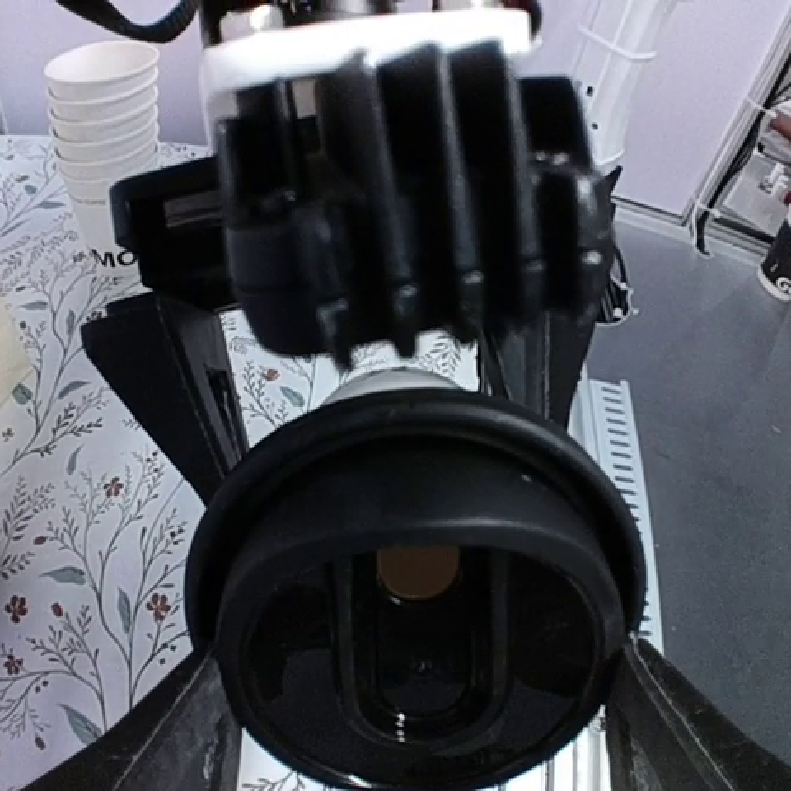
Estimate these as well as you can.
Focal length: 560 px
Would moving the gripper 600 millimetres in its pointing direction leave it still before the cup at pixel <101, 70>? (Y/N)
N

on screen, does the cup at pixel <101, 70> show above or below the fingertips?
above

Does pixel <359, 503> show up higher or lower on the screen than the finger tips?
higher

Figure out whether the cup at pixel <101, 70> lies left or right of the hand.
left

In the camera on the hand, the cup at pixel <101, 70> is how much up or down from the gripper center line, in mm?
up 160 millimetres

